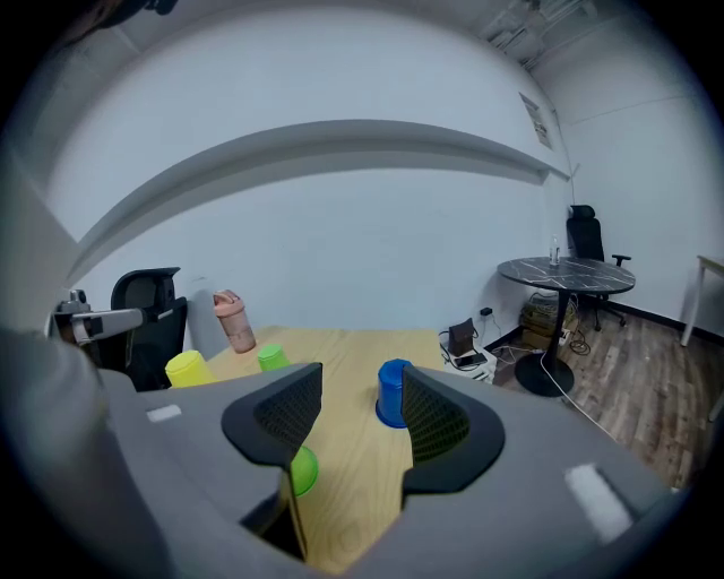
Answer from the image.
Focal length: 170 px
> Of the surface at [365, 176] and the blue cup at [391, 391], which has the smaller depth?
The blue cup at [391, 391], by the look of it.
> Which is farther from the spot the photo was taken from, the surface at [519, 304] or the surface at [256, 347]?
That would be the surface at [519, 304].
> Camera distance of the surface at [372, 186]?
73.2 cm.
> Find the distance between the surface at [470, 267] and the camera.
About 92.6 cm.
